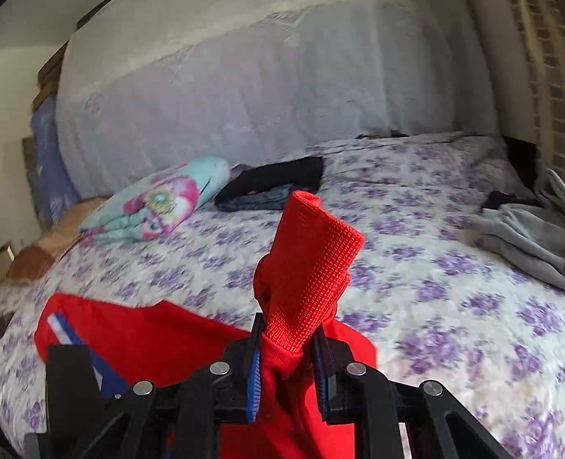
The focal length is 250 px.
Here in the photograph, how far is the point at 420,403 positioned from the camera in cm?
5.5

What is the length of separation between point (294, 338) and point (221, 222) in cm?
54.4

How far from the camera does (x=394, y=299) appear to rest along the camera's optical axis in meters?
0.278

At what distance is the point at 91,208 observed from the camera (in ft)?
2.742

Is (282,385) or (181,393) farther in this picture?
(282,385)

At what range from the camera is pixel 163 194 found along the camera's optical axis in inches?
23.93

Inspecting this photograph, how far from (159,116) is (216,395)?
1.048 m

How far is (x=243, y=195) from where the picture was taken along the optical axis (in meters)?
0.660

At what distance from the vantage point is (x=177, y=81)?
79.5cm

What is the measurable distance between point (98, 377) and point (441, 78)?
110.2 centimetres

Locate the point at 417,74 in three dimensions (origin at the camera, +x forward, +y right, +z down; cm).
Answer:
(62.8, 42.7, -51.9)

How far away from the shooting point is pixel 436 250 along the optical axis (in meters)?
0.353

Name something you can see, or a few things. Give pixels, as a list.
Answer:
- crumpled grey garment [546, 240]

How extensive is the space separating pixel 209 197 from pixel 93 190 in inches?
29.66

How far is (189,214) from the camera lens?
681mm

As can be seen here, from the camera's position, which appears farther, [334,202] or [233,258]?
[334,202]

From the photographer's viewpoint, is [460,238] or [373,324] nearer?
[373,324]

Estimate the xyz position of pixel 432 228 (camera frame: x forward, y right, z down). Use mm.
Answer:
(418, 279, -8)
